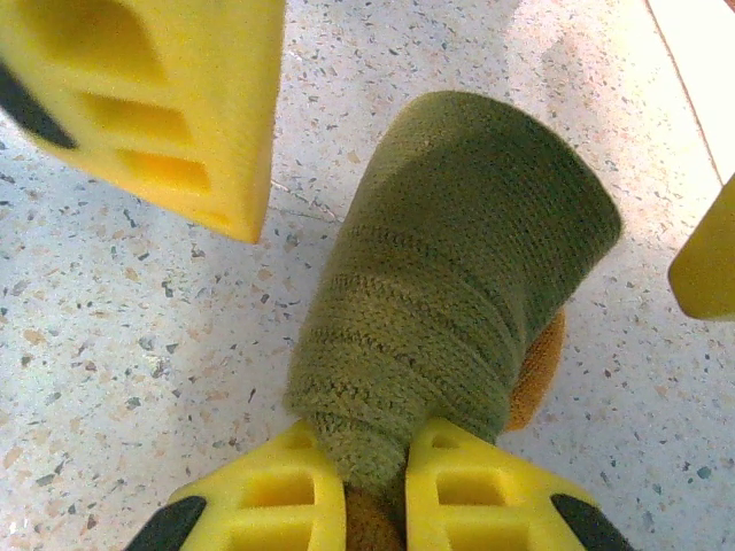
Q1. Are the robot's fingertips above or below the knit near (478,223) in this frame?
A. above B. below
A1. B. below

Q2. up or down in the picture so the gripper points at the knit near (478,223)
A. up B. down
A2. A. up

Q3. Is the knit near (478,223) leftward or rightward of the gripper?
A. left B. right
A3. B. right

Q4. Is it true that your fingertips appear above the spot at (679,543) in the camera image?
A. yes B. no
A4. A. yes

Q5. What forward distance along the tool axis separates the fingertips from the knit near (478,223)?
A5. 15 millimetres

